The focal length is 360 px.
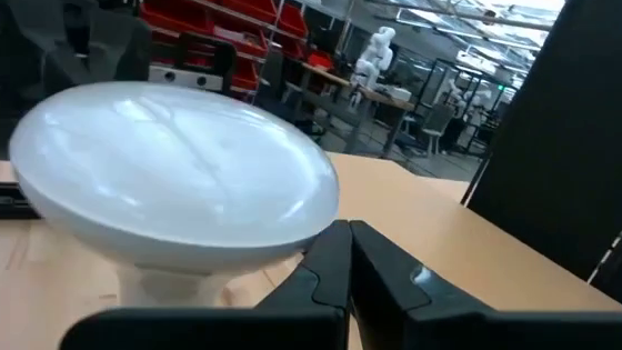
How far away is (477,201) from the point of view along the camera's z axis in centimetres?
129.0

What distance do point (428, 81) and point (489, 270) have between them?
15.968 feet

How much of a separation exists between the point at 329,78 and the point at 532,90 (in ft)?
8.420

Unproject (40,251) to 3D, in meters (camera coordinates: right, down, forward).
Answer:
(-0.347, 0.098, 0.459)

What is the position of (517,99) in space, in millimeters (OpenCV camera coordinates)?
(692, -254, 1190)

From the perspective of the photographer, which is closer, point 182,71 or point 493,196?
point 182,71

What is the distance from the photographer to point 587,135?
3.367 feet

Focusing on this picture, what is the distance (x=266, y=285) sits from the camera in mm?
546

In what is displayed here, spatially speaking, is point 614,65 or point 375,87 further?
point 375,87

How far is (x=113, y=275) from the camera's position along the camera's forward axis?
0.464m

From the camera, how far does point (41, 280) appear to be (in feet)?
1.380

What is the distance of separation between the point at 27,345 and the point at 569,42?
1.405 m

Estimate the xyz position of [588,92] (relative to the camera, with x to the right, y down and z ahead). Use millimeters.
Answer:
(808, -240, 1028)

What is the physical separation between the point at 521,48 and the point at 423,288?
20.514 ft

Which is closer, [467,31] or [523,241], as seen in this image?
[523,241]

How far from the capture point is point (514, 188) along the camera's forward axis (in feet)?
3.887

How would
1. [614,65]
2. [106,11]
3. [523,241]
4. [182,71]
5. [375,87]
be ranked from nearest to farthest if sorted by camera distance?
1. [106,11]
2. [182,71]
3. [614,65]
4. [523,241]
5. [375,87]

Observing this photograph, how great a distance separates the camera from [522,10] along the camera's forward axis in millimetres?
4894

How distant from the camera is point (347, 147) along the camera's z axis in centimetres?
364.7

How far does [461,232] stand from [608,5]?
30.30 inches

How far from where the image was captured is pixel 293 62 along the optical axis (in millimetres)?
3695

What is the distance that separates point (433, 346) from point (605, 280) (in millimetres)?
1252

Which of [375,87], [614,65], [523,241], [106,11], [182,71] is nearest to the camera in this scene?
[106,11]
